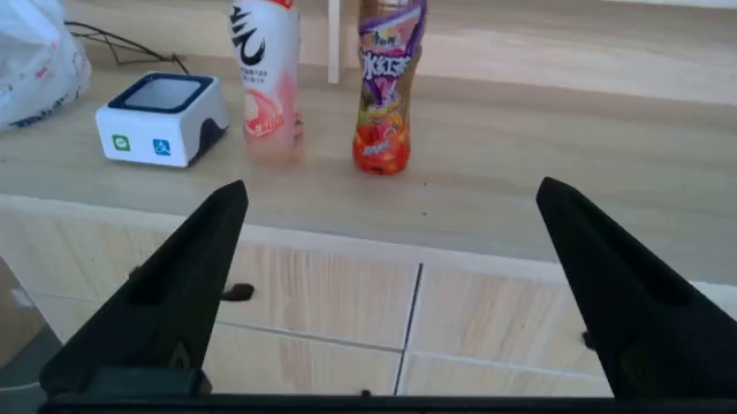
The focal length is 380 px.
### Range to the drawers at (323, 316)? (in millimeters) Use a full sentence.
The depth at the drawers at (323, 316) is 398 millimetres.

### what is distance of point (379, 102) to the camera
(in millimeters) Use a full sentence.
Along the camera's viewing axis, point (379, 102) is 358 millimetres out.

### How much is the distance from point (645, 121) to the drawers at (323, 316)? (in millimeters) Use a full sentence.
The actual distance between point (645, 121) and the drawers at (323, 316) is close to 571 millimetres.

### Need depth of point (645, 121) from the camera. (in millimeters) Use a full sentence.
In camera coordinates, point (645, 121) has a depth of 582 millimetres.

